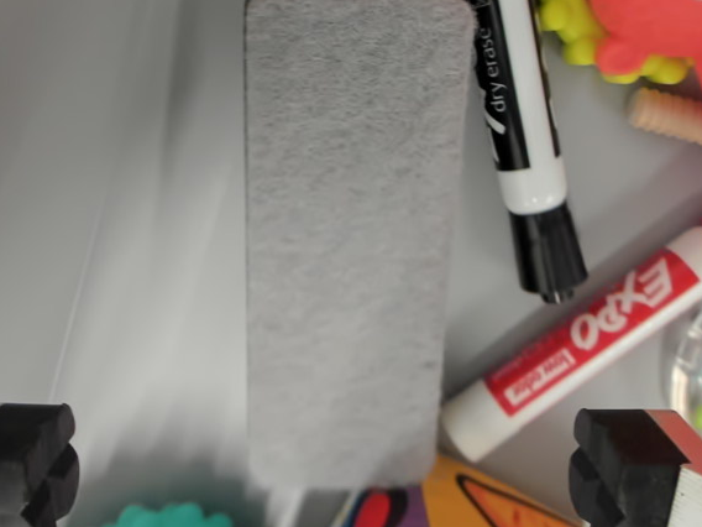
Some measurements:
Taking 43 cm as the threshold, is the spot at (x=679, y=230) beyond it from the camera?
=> no
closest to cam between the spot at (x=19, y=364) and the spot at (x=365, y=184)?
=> the spot at (x=365, y=184)
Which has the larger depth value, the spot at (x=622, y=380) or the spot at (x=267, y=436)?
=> the spot at (x=622, y=380)
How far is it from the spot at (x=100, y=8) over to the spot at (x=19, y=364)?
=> approx. 10.7 cm
